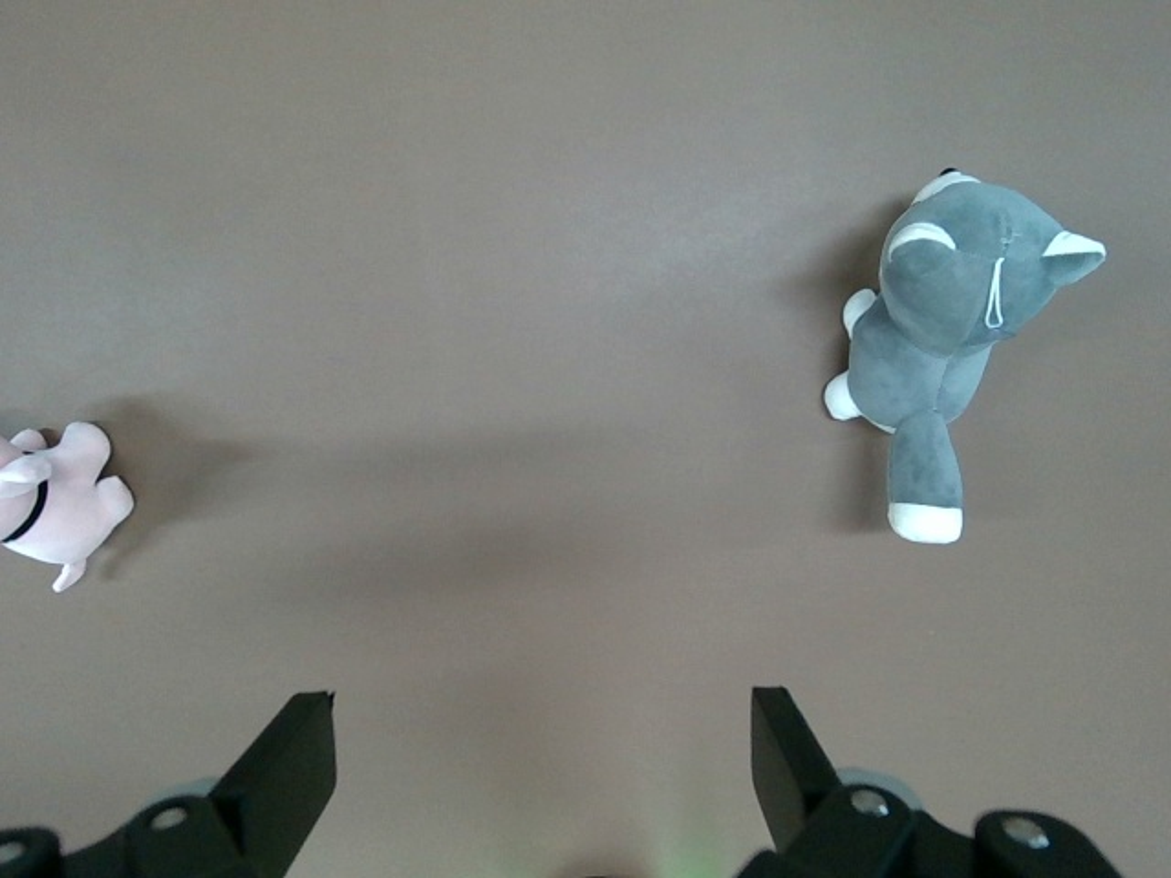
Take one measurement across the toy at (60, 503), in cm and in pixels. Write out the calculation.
Actual span ≈ 12.8 cm
Endpoints: (30, 431), (85, 562)
Apparent span = √((85 − 30)² + (562 − 431)²) = 142 px
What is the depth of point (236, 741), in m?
0.689
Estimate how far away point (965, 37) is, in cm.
57.3
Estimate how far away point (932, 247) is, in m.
0.455
